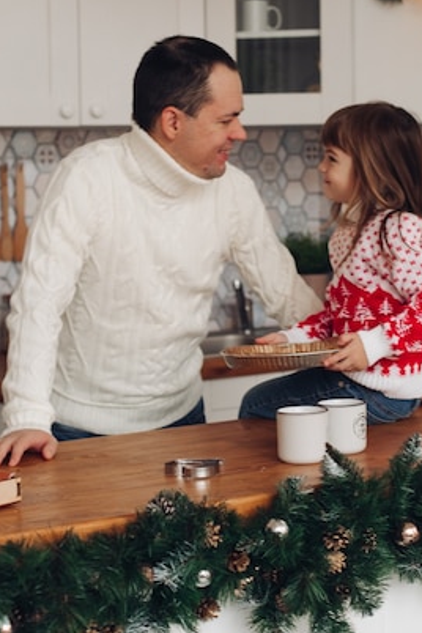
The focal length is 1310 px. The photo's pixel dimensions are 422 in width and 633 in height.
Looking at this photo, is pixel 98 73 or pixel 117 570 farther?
pixel 98 73

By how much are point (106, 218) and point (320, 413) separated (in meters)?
0.82

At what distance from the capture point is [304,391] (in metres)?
2.52

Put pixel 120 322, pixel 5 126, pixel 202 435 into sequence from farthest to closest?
pixel 5 126 > pixel 120 322 > pixel 202 435

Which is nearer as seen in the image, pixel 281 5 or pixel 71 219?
pixel 71 219

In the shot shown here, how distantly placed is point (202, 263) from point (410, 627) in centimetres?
105

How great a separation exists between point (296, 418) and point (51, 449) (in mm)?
416

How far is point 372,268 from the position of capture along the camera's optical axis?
8.32 ft

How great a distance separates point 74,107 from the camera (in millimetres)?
3611

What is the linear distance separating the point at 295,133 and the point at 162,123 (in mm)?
1709

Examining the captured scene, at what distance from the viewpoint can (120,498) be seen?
1834 mm

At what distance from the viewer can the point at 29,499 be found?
185 centimetres

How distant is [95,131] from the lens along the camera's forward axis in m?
4.00

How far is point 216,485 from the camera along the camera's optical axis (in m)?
1.91

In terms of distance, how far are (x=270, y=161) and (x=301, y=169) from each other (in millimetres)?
119

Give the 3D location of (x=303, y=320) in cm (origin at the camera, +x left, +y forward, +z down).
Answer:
(-20, 285, 1)

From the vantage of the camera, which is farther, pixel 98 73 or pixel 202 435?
pixel 98 73

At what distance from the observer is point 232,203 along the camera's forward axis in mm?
2896

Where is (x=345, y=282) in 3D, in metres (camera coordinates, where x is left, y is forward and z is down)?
(-0.27, 2.60, -0.07)

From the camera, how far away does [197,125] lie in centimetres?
264

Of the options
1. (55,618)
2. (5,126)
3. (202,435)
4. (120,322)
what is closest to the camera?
(55,618)

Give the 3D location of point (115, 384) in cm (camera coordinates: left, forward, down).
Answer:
(20, 280, 15)

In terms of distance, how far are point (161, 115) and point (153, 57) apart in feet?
0.40
